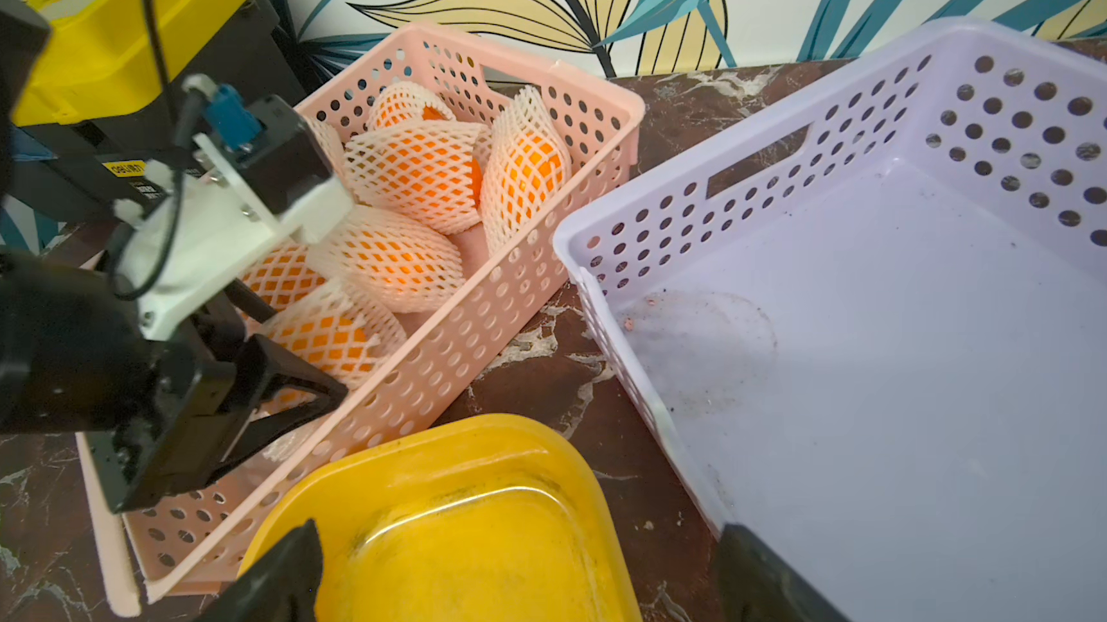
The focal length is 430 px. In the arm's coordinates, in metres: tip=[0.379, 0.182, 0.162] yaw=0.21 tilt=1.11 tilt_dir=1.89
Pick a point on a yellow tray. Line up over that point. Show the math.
Yellow tray: at (474, 621)
Going straight down, the gripper lands at: (580, 600)
Error right in the picture ≈ -0.053 m
Error up in the picture ≈ -0.008 m
Picture right, in the arm's axes = (cos(yaw), sin(yaw)) = (cos(0.21), sin(0.21)) = (0.978, 0.208)
Picture up, in the arm's axes = (-sin(yaw), cos(yaw)) = (-0.208, 0.978)
Move = error right * picture right + error up * picture up = -0.053 * (0.978, 0.208) + (-0.008) * (-0.208, 0.978) = (-0.050, -0.019) m
Goal = tip + move = (0.379, 0.182) + (-0.050, -0.019) = (0.329, 0.163) m
Length of the move = sqrt((-0.050)^2 + (-0.019)^2) = 0.053 m
Lined up to begin with (within 0.02 m)? 0.053 >= 0.02, so no
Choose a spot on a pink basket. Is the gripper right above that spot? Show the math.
Pink basket: at (442, 374)
Going straight down, the gripper lands at: (580, 600)
Error right in the picture ≈ -0.068 m
Error up in the picture ≈ 0.101 m
Picture right, in the arm's axes = (cos(yaw), sin(yaw)) = (cos(0.21), sin(0.21)) = (0.978, 0.208)
Picture up, in the arm's axes = (-sin(yaw), cos(yaw)) = (-0.208, 0.978)
Move = error right * picture right + error up * picture up = -0.068 * (0.978, 0.208) + 0.101 * (-0.208, 0.978) = (-0.088, 0.085) m
Goal = tip + move = (0.379, 0.182) + (-0.088, 0.085) = (0.291, 0.267) m
Length of the move = sqrt((-0.088)^2 + 0.085^2) = 0.122 m
Lined up (within 0.02 m)? 0.122 >= 0.02, so no
